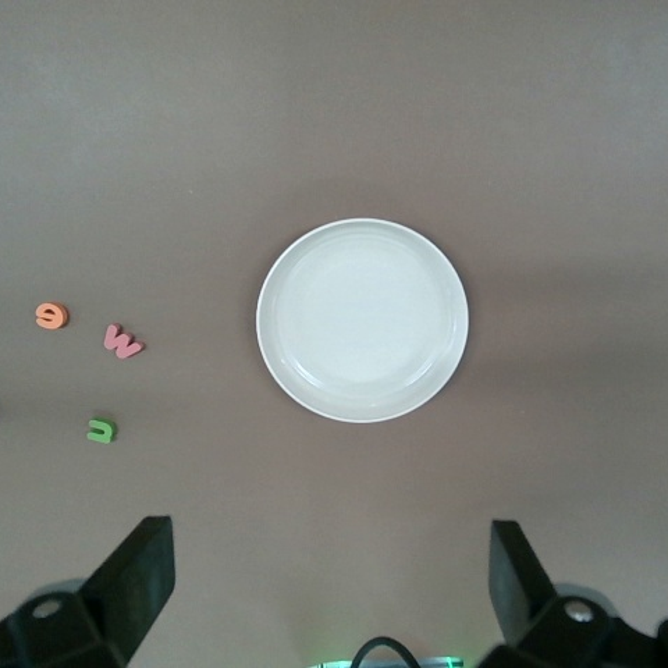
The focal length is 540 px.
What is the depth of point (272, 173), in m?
0.485
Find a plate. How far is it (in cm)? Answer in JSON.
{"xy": [361, 305], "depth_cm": 51.9}
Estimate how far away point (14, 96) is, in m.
0.460
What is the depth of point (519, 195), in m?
0.497
